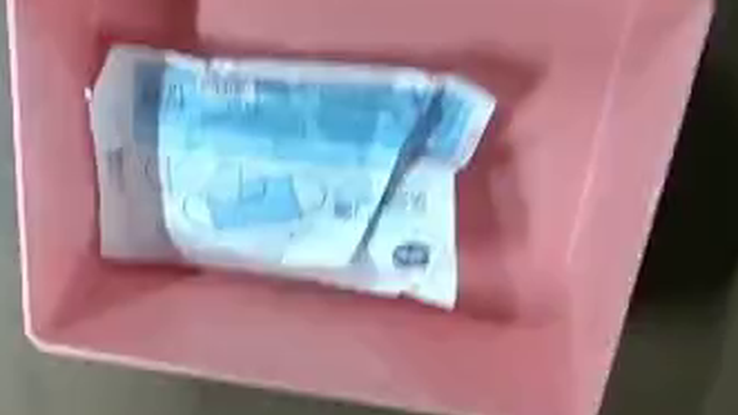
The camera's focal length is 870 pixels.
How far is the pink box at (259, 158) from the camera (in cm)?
43.3
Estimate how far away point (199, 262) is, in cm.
57.4
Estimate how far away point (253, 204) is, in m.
0.53
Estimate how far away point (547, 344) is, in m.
0.53
